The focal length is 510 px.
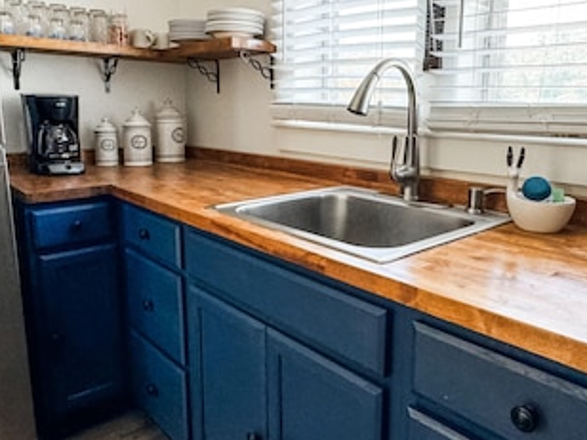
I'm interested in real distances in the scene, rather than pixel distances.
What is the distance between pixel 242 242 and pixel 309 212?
1.53ft

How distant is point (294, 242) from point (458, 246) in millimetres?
338

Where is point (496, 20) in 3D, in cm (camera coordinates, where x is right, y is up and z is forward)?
(55, 54, 132)

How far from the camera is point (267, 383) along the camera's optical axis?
3.99ft

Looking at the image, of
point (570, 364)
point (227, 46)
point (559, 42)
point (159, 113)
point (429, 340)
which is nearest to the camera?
point (570, 364)

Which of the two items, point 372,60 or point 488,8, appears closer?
point 488,8

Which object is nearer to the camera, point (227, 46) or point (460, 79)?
point (460, 79)

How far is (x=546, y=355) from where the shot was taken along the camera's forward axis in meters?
0.66

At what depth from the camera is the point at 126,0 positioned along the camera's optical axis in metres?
2.30

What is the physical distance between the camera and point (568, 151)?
1.20m

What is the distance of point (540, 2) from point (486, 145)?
1.24 feet

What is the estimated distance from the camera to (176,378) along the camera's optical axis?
161 centimetres

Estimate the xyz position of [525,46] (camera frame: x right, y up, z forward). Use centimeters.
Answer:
(58, 44, 123)

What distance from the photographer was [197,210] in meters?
1.34

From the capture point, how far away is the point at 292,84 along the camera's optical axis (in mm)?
1922

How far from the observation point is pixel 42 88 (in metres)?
2.13

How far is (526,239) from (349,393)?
51 cm

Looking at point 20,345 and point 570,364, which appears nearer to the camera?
point 570,364

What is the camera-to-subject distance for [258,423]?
1277 millimetres

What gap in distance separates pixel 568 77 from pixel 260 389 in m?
1.06

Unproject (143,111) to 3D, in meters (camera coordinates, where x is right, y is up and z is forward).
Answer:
(-0.71, 0.53, 2.43)

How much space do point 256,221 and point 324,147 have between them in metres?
0.69

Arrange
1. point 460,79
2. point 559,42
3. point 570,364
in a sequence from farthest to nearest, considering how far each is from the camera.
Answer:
point 460,79
point 559,42
point 570,364
